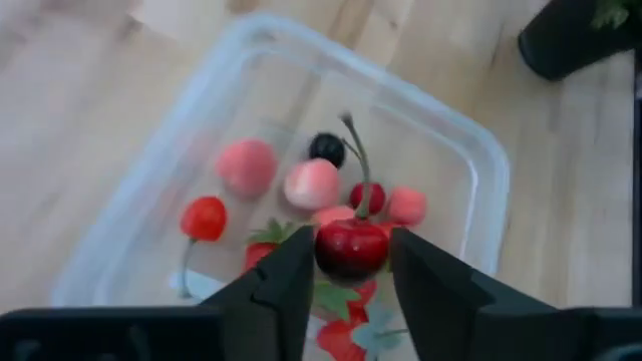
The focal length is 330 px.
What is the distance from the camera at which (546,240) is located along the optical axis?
0.880 feet

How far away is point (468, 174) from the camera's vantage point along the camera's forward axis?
0.860ft

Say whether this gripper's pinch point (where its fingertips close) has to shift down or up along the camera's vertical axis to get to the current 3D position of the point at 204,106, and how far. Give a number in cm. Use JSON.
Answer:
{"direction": "up", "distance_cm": 6.9}

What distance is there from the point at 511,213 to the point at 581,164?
11.0cm

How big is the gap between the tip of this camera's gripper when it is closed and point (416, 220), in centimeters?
11.9

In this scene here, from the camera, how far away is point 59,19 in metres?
0.20

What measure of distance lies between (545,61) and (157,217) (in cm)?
35.9

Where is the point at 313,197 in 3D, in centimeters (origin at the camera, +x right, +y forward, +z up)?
(-0.6, 18.9, -0.8)

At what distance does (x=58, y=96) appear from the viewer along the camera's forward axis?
186mm

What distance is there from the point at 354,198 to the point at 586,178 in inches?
9.66

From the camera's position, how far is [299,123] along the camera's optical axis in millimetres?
229

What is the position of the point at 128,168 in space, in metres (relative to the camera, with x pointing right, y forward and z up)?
(-0.113, 0.187, 0.009)

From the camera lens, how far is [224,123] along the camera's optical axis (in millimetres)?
213

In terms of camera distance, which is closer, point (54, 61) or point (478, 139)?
point (54, 61)

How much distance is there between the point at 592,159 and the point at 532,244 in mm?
127

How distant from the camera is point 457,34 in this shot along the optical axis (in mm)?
305

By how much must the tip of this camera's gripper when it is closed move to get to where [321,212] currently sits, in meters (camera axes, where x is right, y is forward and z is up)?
(-0.012, 0.083, 0.002)

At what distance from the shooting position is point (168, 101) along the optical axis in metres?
0.20

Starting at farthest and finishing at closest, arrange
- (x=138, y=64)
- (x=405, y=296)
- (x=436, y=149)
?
1. (x=436, y=149)
2. (x=138, y=64)
3. (x=405, y=296)

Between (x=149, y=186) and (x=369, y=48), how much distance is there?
0.20m

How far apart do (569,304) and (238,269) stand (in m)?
0.26

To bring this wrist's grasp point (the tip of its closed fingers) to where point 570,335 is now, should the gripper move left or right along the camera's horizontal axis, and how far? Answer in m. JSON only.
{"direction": "right", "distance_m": 0.020}

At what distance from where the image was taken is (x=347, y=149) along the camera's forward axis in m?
0.23

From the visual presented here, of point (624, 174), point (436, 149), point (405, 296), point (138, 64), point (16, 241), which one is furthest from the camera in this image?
point (624, 174)

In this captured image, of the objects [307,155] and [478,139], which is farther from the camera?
[478,139]

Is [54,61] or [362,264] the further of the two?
[54,61]

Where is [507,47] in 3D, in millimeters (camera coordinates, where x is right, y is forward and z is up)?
(182, 320, 136)
